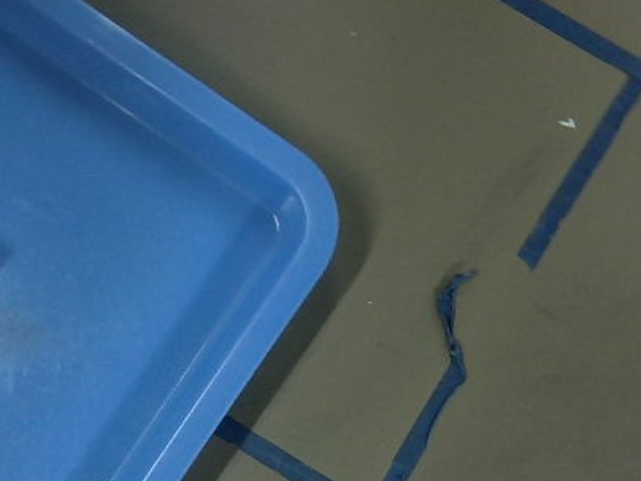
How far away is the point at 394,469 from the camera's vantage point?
0.330 metres

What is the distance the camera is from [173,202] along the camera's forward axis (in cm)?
33.6

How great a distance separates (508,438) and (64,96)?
256 mm

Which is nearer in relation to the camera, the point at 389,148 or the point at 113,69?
the point at 113,69

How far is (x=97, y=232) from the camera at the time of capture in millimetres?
333

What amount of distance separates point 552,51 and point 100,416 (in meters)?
0.266

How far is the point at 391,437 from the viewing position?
0.331m

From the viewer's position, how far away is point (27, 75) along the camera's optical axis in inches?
13.29

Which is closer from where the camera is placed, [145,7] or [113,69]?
[113,69]

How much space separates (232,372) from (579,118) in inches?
7.73

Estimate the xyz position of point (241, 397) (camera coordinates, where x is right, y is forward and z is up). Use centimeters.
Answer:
(-3.5, 32.9, -7.1)

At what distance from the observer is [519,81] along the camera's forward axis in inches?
13.75

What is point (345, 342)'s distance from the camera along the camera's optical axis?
0.334 metres

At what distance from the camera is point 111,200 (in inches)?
13.16

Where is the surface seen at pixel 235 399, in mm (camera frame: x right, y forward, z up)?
(-35, 297, -65)

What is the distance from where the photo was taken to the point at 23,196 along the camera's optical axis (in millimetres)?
333

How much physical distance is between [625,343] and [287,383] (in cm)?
15.4

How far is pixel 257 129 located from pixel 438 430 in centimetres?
15.6

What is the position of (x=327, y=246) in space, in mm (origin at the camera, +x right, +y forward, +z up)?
(3, 305, -3)

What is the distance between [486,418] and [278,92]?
0.176 metres
